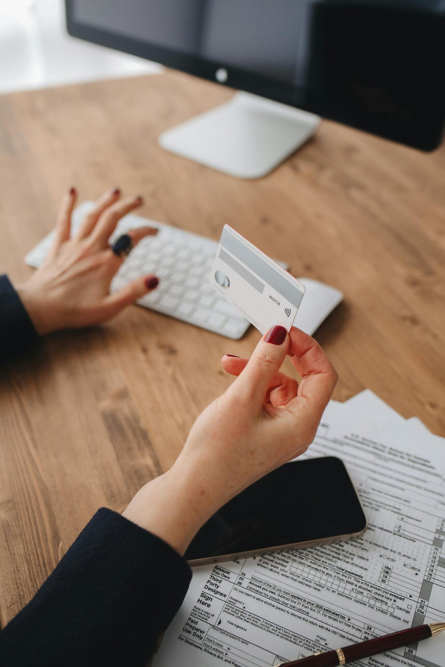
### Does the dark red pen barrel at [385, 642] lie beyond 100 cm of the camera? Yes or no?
No

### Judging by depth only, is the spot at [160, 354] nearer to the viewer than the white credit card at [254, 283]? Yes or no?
No

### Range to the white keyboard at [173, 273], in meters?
0.75 m

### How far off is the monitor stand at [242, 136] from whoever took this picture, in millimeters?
974 mm

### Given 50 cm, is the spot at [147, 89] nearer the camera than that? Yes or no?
No

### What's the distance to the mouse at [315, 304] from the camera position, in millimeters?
700 mm

